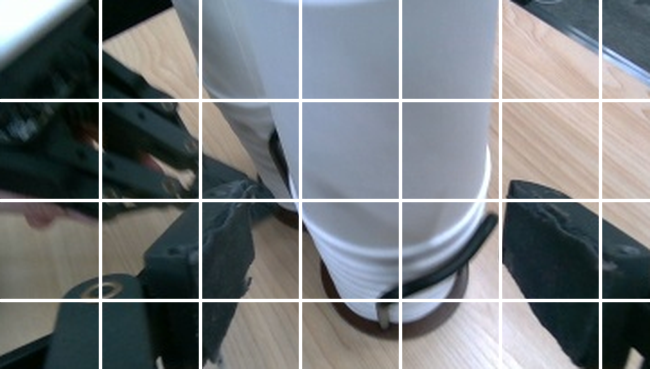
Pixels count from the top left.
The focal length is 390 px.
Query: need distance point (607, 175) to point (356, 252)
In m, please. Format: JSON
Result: {"value_m": 0.258}
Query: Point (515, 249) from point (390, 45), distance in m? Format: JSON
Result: {"value_m": 0.057}
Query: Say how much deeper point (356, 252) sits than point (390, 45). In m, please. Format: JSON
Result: {"value_m": 0.069}
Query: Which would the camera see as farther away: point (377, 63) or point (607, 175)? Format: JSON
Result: {"value": "point (607, 175)"}
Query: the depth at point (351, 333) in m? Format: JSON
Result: {"value_m": 0.275}
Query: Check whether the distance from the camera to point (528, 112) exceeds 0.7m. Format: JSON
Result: {"value": false}
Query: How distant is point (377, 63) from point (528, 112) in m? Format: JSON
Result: {"value_m": 0.303}
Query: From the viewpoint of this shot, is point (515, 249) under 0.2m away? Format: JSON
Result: {"value": true}
